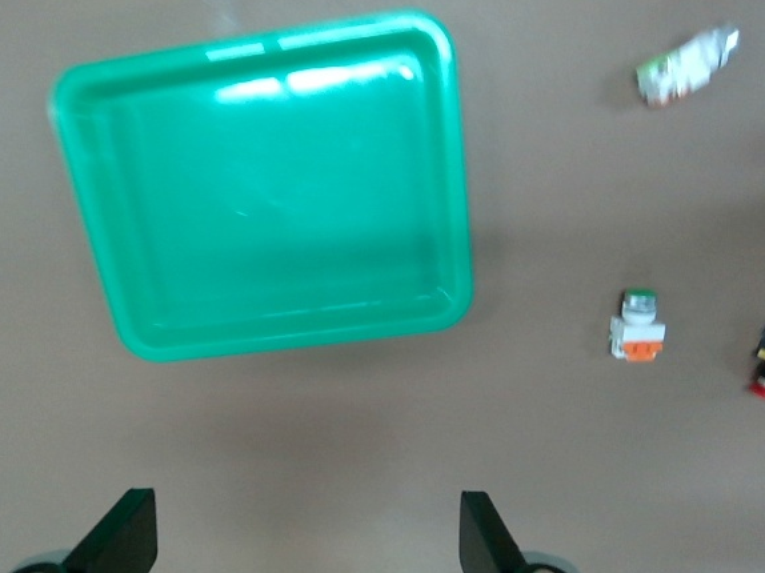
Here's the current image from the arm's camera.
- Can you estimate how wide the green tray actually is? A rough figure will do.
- 333 mm
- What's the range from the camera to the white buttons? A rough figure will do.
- 470 mm
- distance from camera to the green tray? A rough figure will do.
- 452 mm
